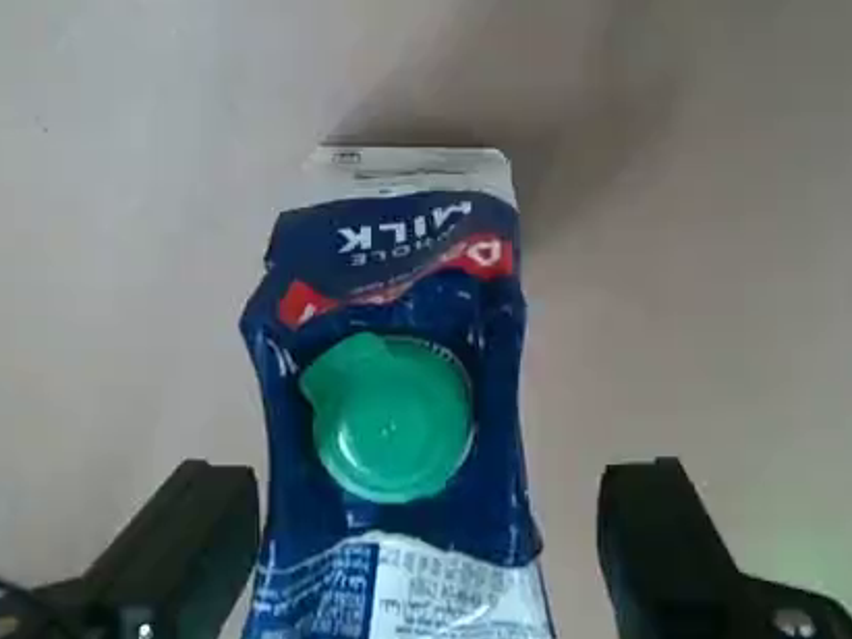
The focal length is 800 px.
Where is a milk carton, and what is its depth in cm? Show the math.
Position in the image: (394, 422)
Endpoints: (264, 401), (517, 400)
Span in pixels = sqrt((517 - 264)^2 + (401 - 400)^2) = 253 px
Real span: about 5.1 cm
Depth = focal length * real span / span in pixels = 800 * 5.1 / 253 = 16.1 cm
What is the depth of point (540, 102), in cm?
33.2
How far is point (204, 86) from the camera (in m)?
0.321
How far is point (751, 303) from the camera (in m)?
0.368
